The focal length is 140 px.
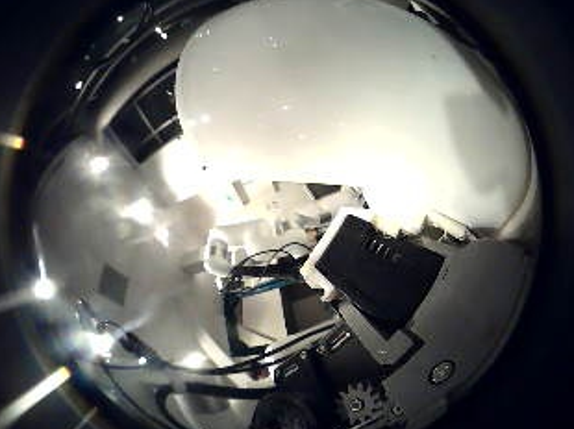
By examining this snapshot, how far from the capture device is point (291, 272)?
41.1 cm

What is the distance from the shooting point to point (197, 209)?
128.83 inches

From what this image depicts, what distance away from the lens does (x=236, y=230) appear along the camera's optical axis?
469 mm

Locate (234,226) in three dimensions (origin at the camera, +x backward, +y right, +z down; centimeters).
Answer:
(-47.9, -18.6, 4.3)

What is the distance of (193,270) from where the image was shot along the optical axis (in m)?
3.199

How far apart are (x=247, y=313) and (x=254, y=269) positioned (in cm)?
430.9

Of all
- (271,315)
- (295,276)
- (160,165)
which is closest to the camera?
(295,276)

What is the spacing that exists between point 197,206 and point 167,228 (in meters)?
0.996

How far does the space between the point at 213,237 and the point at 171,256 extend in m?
3.526

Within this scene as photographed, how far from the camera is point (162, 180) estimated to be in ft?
8.153

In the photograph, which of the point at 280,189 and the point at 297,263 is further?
the point at 280,189

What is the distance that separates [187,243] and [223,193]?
5.945ft

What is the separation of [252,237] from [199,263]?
3615mm

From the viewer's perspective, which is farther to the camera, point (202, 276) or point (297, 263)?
point (202, 276)

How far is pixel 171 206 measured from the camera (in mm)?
2948

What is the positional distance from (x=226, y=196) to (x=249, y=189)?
2.002 feet

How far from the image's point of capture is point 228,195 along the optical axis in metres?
3.333

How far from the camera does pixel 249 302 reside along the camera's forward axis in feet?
12.316

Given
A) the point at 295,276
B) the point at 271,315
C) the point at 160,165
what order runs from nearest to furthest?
the point at 295,276, the point at 160,165, the point at 271,315

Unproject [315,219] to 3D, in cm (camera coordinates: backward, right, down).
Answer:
(-49.1, 10.1, 1.7)

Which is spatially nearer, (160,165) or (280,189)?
(160,165)

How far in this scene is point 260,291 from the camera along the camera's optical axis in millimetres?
747

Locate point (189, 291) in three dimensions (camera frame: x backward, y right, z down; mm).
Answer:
(-2844, -2454, 1962)
